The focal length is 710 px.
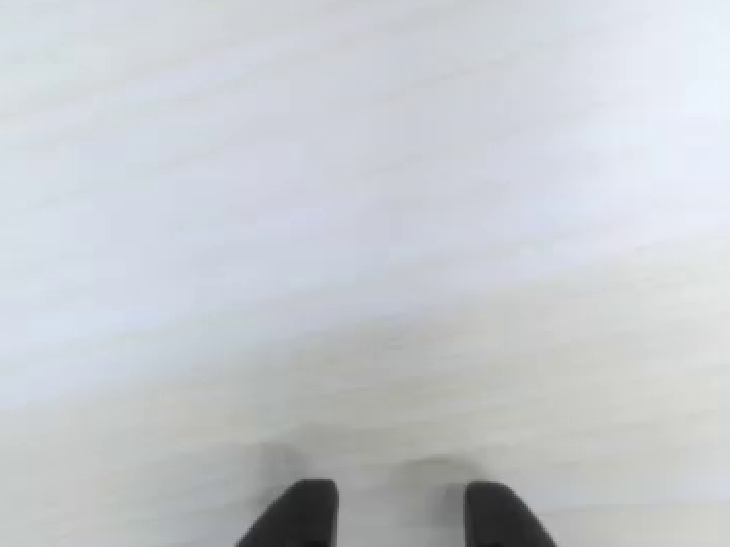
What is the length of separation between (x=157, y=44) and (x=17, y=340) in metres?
0.066

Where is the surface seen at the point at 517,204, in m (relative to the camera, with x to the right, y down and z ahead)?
(0.028, -0.013, 0.132)

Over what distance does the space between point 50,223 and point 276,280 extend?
0.157ft

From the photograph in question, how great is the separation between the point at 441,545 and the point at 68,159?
0.106m

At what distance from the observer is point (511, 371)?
0.134 metres

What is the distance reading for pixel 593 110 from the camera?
0.130m

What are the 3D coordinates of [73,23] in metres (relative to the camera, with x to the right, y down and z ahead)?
(-0.057, -0.049, 0.139)

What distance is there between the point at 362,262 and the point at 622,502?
6.6 centimetres

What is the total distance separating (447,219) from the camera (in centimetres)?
13.3

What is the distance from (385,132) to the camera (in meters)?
0.133

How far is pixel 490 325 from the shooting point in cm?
13.3

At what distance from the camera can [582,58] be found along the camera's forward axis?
130mm

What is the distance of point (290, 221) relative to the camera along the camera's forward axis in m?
0.136

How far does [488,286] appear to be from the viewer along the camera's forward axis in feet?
0.436

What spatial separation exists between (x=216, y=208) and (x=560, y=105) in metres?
0.066

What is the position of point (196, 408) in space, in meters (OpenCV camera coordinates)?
(-0.033, 0.027, 0.139)

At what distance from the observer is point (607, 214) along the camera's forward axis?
5.13 inches

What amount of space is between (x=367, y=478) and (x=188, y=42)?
9.1 centimetres
